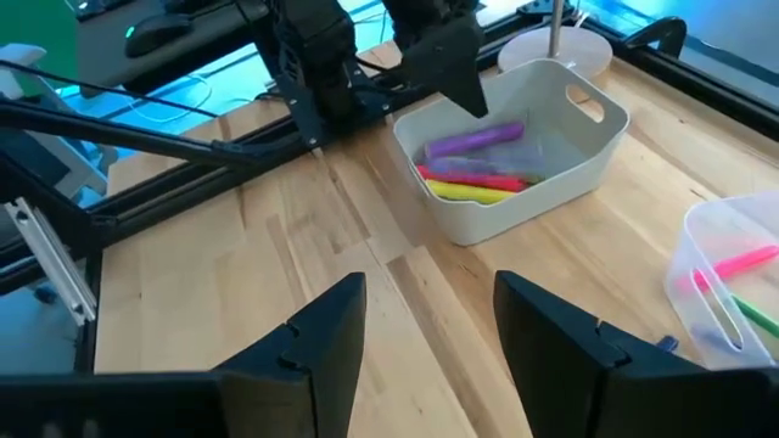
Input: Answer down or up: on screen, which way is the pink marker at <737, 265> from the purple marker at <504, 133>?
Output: down
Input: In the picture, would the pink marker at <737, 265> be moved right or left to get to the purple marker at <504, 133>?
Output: left
